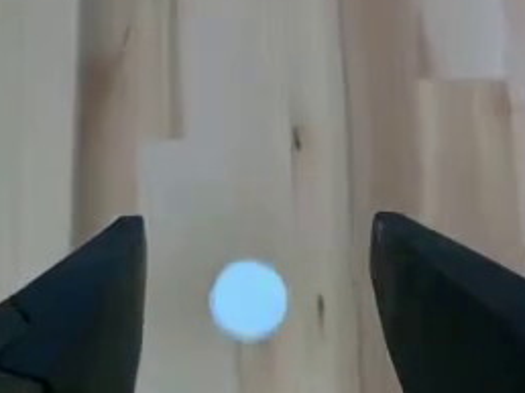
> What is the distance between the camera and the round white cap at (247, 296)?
23.1 cm
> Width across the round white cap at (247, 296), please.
2.7 cm
